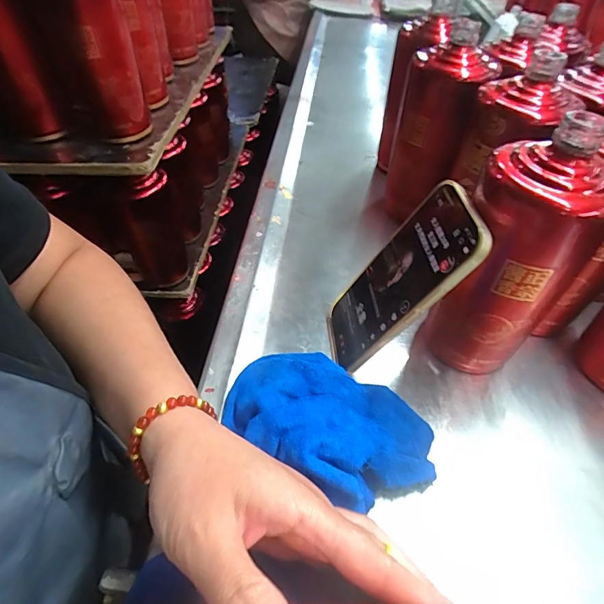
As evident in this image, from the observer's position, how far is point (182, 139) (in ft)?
1.934

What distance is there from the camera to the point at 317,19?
99.5 cm

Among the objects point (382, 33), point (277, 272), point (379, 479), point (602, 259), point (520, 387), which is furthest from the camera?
point (382, 33)

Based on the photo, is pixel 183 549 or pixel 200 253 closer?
pixel 183 549

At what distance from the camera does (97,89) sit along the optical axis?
0.445 m

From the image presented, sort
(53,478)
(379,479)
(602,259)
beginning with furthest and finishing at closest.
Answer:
(602,259) > (379,479) > (53,478)

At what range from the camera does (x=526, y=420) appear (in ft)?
1.038

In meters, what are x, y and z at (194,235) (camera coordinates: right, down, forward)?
(-0.177, -0.109, 0.669)

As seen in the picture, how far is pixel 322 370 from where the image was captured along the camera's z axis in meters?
0.298

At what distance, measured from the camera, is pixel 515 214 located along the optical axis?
244mm

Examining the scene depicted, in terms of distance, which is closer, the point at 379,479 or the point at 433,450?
the point at 379,479

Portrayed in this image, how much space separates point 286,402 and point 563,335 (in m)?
0.269

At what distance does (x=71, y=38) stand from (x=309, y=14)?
31.92 inches

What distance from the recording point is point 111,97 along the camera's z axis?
1.492ft

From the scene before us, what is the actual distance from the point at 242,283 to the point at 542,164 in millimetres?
267

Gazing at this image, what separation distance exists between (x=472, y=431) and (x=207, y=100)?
26.20 inches

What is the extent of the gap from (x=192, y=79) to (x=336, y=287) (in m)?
0.440

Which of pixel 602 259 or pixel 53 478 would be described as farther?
pixel 602 259

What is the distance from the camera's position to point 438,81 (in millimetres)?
375

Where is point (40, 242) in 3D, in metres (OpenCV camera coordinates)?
(-0.192, -0.044, 0.297)

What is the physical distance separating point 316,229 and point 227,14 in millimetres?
1070

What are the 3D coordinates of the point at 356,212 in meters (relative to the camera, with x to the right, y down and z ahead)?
(0.067, -0.110, 0.498)

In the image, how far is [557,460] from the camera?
0.295m
